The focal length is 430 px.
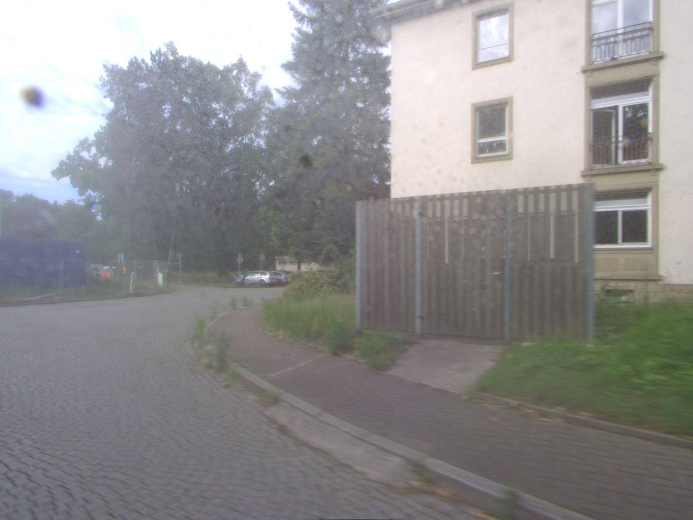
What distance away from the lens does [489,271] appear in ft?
23.4

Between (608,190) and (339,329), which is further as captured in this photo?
(608,190)

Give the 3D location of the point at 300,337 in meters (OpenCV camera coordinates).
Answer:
(-0.95, 1.53, 8.71)

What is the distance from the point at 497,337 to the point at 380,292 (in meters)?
2.25

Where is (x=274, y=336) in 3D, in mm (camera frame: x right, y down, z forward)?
(-1606, 1629, 9474)

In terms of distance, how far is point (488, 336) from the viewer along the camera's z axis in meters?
7.09

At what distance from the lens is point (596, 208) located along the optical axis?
20.9 ft

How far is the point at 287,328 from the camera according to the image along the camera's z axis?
362 inches

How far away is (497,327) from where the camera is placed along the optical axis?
703 centimetres

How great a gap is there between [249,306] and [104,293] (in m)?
12.1

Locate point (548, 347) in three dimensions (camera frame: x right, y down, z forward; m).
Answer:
(2.80, 1.17, 5.84)

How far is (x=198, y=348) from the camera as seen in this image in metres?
8.76

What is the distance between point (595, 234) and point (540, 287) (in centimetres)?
111

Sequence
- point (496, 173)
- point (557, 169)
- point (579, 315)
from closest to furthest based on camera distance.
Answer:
point (579, 315)
point (557, 169)
point (496, 173)

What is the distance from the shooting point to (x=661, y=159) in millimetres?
13741

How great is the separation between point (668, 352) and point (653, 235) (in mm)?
11253

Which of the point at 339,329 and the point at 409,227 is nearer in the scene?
the point at 339,329

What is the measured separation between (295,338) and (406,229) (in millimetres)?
3117

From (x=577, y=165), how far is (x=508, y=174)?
2.31 m

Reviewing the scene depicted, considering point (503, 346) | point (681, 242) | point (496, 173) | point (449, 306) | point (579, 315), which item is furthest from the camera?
point (496, 173)

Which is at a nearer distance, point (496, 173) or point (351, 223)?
point (496, 173)

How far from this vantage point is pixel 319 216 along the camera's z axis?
66.2 ft

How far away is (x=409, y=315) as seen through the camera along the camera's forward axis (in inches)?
307
